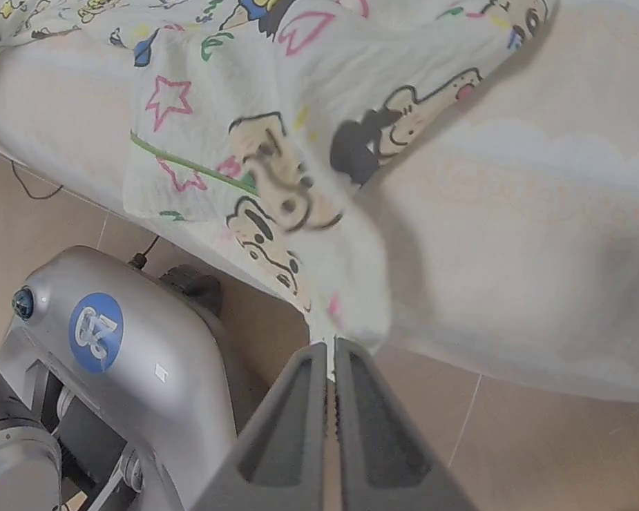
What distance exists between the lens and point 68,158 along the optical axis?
20.7 centimetres

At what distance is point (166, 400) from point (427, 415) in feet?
1.21

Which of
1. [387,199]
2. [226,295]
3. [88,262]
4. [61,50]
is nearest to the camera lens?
[387,199]

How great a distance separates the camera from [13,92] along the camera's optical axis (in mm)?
237

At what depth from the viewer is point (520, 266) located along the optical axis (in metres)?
0.12

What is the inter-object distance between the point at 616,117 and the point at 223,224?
0.16 meters

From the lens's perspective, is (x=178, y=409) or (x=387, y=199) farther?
(x=178, y=409)

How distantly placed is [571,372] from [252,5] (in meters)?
0.19

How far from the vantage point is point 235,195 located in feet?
0.43

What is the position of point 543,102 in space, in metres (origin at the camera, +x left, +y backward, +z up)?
(-0.083, -0.109, 0.052)

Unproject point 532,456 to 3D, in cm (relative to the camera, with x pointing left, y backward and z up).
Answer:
(-31.4, -47.9, -32.0)

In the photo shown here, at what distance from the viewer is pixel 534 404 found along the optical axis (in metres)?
0.49

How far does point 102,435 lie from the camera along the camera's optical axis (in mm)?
462

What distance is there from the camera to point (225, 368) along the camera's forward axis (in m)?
0.41

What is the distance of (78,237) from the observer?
0.79m

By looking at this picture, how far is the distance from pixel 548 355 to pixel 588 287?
0.03m

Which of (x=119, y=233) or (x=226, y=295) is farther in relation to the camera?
(x=119, y=233)

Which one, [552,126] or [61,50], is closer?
[552,126]

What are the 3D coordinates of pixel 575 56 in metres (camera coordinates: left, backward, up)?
(-0.100, -0.104, 0.070)

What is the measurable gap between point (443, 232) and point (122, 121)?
0.18m

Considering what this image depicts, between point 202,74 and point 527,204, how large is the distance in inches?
5.02

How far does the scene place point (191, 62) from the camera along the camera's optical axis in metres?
0.12

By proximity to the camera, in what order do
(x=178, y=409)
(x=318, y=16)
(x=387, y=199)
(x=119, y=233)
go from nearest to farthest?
(x=318, y=16) < (x=387, y=199) < (x=178, y=409) < (x=119, y=233)
